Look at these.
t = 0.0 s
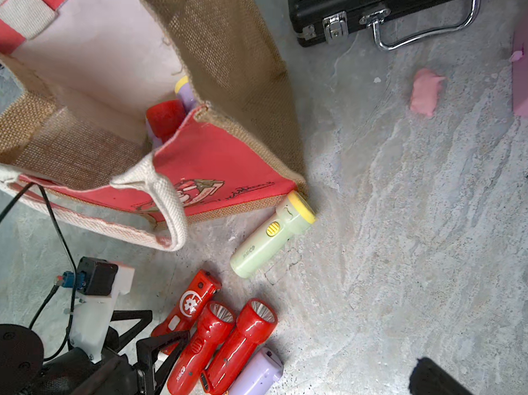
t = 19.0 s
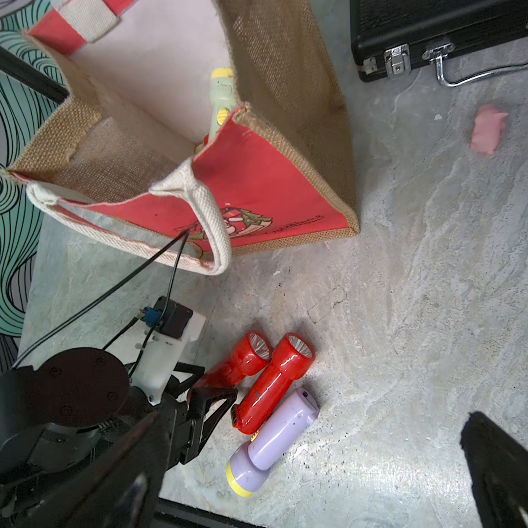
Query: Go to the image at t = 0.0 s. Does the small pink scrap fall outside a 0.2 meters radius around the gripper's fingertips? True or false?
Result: true
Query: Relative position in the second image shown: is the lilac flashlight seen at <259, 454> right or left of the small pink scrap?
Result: left
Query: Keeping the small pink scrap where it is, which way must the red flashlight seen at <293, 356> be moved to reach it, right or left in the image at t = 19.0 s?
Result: right
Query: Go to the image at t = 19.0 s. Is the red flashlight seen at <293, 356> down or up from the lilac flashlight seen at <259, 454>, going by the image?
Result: up
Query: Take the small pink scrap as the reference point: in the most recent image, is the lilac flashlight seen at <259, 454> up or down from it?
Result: down
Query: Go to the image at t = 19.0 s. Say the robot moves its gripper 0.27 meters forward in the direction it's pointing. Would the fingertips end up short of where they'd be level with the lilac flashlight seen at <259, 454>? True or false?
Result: false
